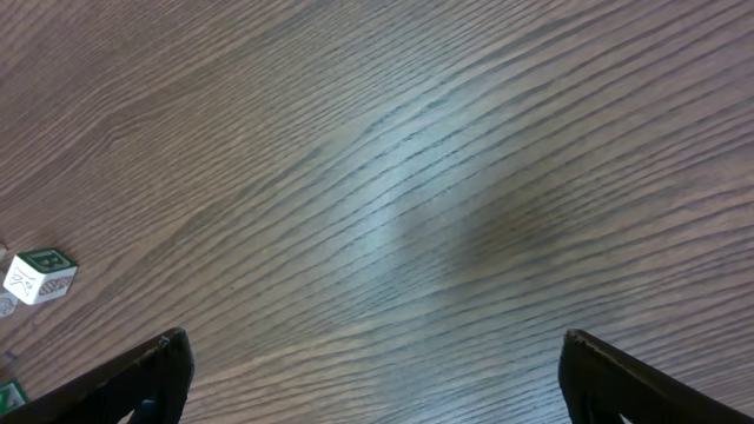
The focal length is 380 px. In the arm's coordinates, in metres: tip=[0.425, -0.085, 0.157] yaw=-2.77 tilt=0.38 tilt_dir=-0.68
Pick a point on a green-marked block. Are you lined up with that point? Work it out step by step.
Green-marked block: at (39, 277)
Spot straight below the gripper: (421, 238)
Gap right in the image ≈ -0.290 m
Gap up in the image ≈ -0.038 m
Image right, in the arm's axes = (cos(yaw), sin(yaw)) = (cos(-2.77), sin(-2.77)) = (-0.932, -0.363)
Image up, in the arm's axes = (-sin(yaw), cos(yaw)) = (0.363, -0.932)
Move = gap right * image right + gap up * image up = -0.290 * (-0.932, -0.363) + (-0.038) * (0.363, -0.932) = (0.256, 0.141) m
New position = tip + move = (0.425, -0.085) + (0.256, 0.141) = (0.681, 0.056) m
Distance to move = sqrt(0.256^2 + 0.141^2) = 0.292 m
Lined up (within 0.02 m)? 0.292 >= 0.02, so no
